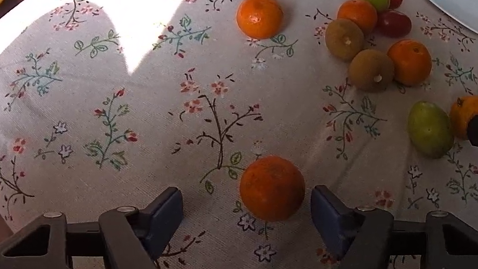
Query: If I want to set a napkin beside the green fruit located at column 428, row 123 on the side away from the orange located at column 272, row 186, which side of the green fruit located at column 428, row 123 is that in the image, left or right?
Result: right
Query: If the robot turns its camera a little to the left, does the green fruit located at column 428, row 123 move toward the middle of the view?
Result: no
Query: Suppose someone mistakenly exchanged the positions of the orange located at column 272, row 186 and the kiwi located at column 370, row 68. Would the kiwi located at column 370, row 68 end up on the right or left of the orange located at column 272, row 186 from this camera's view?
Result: left
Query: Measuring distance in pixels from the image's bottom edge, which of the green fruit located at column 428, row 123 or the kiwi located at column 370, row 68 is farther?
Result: the kiwi
